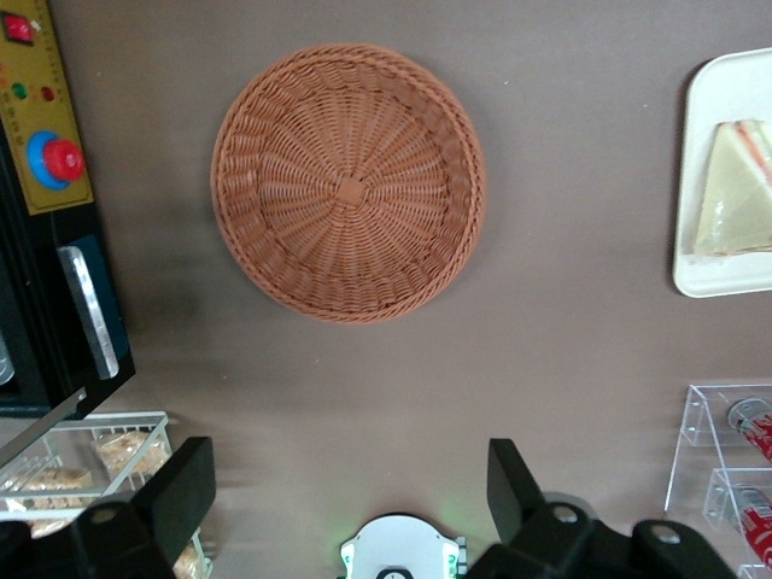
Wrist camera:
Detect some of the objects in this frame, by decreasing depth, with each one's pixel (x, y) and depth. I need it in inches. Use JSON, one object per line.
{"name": "packaged bread", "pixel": [116, 450], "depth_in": 26.2}
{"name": "clear acrylic rack", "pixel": [712, 457], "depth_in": 25.9}
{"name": "packaged bread", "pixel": [53, 479], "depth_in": 23.8}
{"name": "round wicker basket", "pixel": [348, 181], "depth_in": 20.7}
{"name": "packaged bread", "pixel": [736, 211], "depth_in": 19.2}
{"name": "white rectangular plate", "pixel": [729, 87], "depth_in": 19.1}

